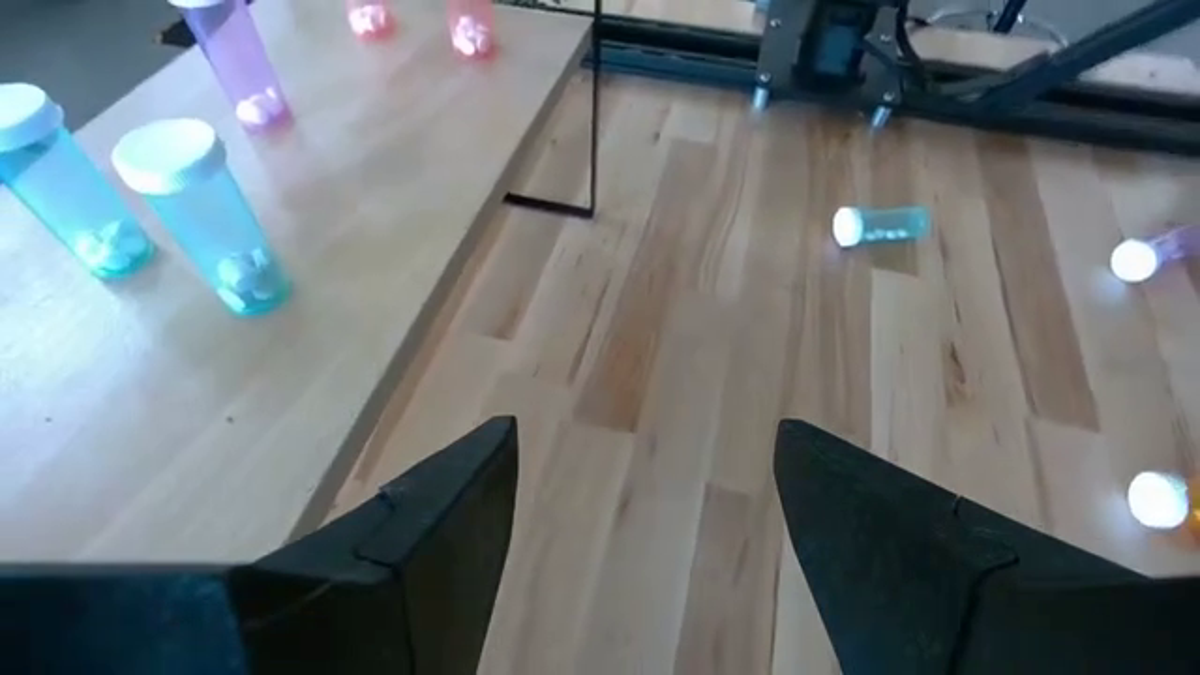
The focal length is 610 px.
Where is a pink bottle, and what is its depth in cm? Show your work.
Position in the image: (218, 29)
Edge pixels: (212, 70), (261, 42)
Span in the image = √((261 − 212)² + (70 − 42)²) = 56 px
True span ≈ 2.4 cm
Depth = focal length × true span ÷ span in the image = 610 × 2.4 ÷ 56 = 26.1 cm
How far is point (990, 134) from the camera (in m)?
0.536
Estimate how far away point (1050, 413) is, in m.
0.364
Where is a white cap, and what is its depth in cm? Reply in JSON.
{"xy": [169, 156], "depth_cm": 16.7}
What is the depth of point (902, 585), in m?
0.070
